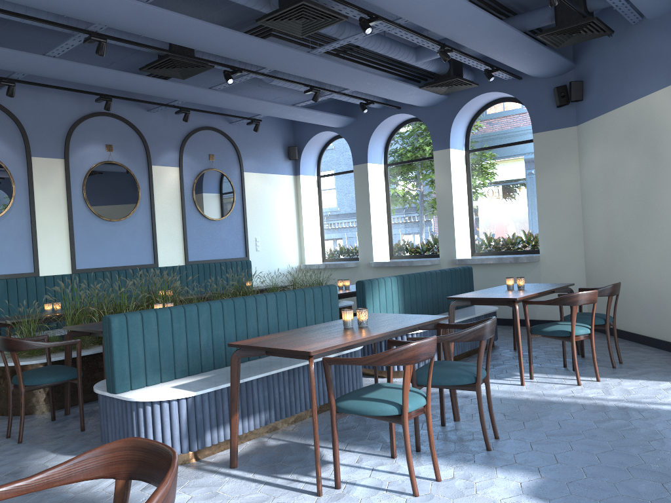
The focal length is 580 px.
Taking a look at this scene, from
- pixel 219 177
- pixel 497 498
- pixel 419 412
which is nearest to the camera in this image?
pixel 497 498

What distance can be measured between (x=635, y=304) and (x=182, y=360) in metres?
5.12

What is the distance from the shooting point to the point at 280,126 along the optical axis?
10.8m

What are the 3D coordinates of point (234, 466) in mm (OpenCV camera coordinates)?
(-610, 1298, 3503)

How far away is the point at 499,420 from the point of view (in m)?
4.09

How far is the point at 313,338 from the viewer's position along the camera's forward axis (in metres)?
3.47

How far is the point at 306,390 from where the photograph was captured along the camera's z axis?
14.3ft

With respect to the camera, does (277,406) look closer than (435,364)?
No

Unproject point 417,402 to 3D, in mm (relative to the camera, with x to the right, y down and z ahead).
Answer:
(436, 801, 3083)

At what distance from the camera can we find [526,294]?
5.28m

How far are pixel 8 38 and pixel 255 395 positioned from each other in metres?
5.39

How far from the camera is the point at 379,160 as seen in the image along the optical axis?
1017 centimetres

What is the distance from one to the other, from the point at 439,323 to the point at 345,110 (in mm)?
6829

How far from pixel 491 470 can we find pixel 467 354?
10.4 feet

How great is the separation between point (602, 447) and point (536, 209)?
5541 mm

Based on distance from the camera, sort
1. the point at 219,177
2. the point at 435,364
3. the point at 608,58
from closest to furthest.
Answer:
the point at 435,364
the point at 608,58
the point at 219,177

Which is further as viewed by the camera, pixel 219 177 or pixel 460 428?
pixel 219 177

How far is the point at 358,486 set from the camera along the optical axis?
312cm

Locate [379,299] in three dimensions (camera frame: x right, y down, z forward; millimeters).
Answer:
(441, 480, 5795)

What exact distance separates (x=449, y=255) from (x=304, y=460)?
19.3ft

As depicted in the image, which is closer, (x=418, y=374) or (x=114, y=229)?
(x=418, y=374)

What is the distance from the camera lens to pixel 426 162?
31.9 ft

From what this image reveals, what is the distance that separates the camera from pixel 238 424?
3.87 meters
